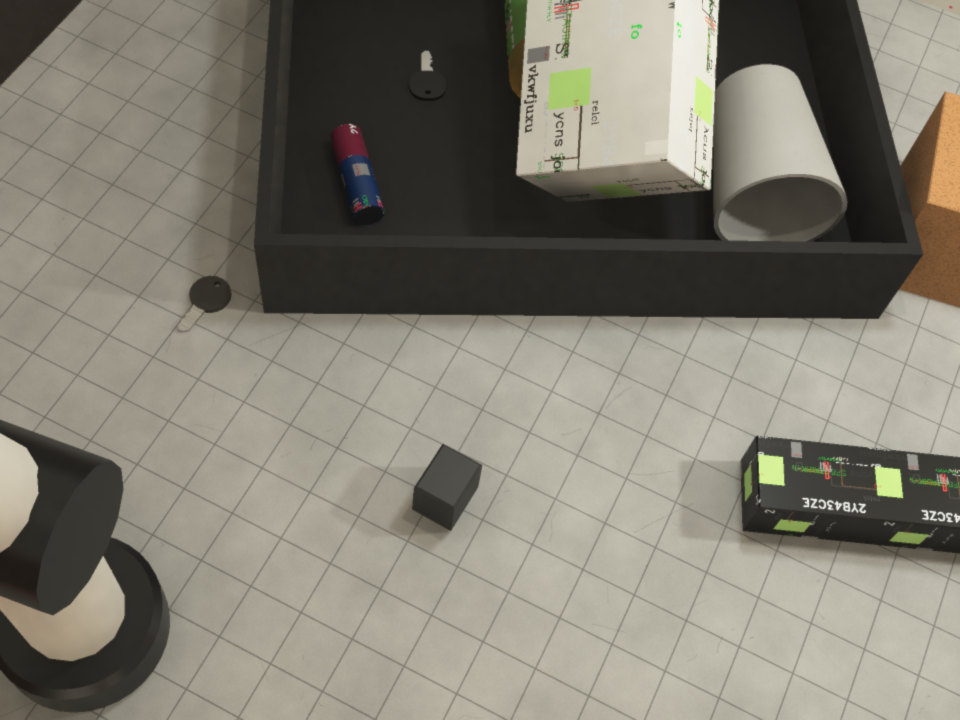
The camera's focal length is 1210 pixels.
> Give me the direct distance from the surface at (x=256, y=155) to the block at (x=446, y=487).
My estimate is 11.4 inches.
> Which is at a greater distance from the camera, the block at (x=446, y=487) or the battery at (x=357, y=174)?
The battery, by depth.
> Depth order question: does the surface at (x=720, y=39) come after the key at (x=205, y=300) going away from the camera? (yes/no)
yes
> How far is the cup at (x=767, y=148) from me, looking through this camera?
29.8 inches.
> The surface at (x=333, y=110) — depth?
Depth: 33.3 inches.
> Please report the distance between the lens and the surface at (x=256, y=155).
The depth is 32.5 inches.
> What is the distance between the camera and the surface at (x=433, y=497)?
I'd say 26.6 inches.
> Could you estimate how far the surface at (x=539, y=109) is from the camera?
Estimated at 29.1 inches.
